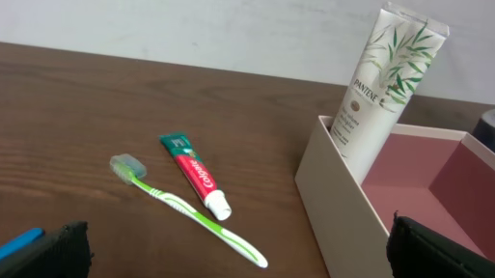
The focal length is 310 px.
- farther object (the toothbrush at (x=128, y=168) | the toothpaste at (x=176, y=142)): toothpaste
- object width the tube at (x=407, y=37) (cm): 5.1
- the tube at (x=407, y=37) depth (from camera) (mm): 237
